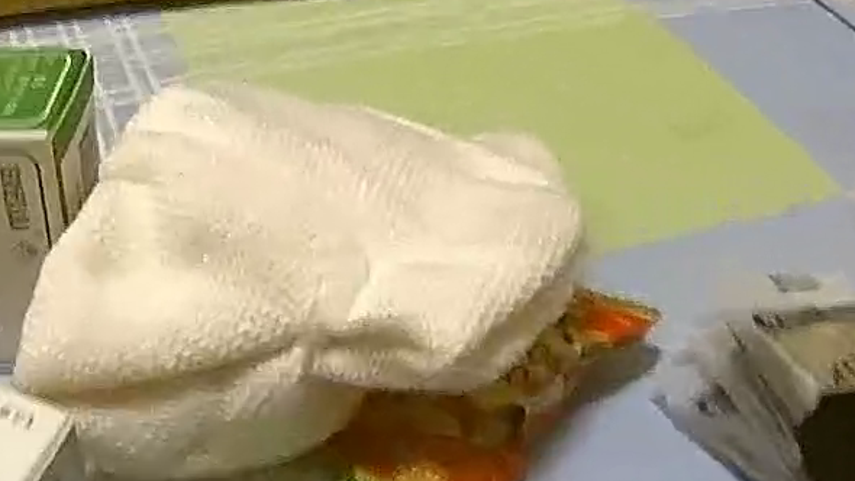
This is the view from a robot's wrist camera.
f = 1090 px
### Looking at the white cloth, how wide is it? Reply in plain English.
My estimate is 79mm.

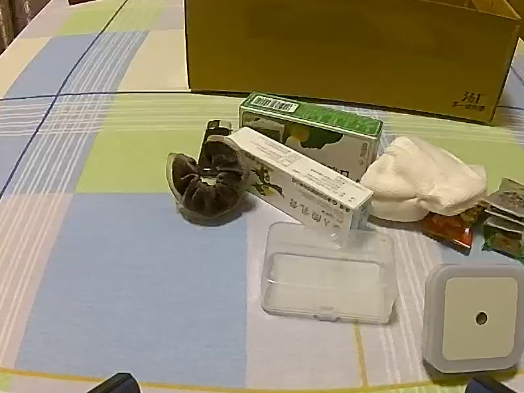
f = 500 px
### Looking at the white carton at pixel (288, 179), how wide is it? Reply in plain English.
My estimate is 45mm.

